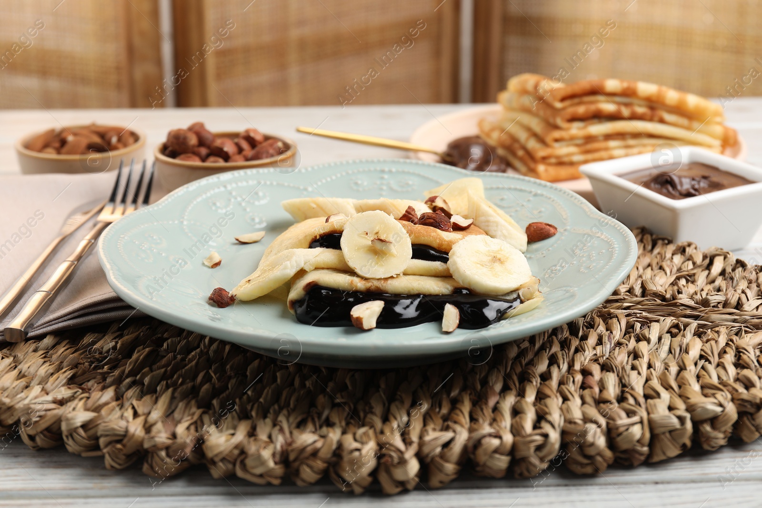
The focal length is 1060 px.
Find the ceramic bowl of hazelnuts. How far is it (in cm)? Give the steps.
Location: (216, 154)
Endpoints: (155, 158), (295, 146)
Span in the image = √((295 - 155)² + (158 - 146)²) = 141 px
Actual span ≈ 9.1 cm
Distance = focal length × actual span / span in the image = 1060 × 9.1 / 141 = 68.4 cm
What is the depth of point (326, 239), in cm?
53.0
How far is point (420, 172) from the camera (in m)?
0.650
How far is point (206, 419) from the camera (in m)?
0.475
